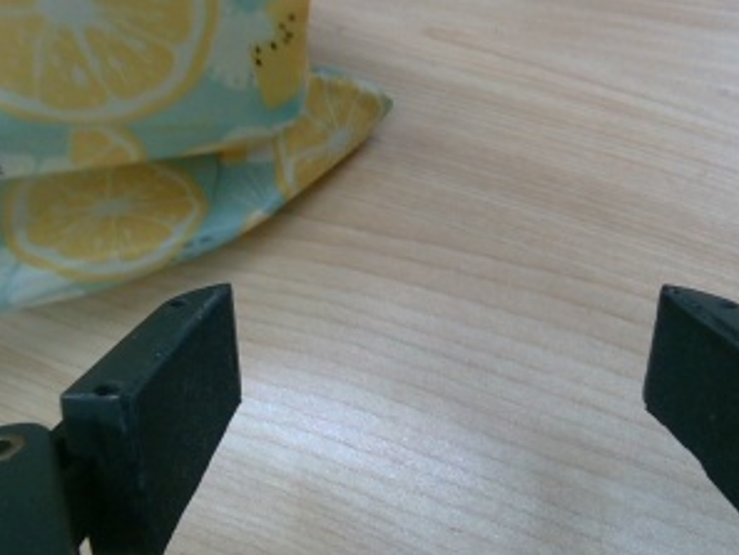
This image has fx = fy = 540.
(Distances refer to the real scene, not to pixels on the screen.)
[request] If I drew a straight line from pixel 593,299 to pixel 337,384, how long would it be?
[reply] 77 millimetres
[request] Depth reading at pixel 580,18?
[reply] 218 millimetres
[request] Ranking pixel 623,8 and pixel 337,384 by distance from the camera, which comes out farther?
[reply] pixel 623,8
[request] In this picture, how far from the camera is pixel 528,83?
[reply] 201 millimetres
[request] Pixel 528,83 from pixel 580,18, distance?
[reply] 46 millimetres
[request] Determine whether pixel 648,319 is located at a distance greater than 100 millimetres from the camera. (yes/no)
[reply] yes
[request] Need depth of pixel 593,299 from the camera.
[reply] 154 millimetres
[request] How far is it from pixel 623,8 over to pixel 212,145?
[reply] 182 millimetres
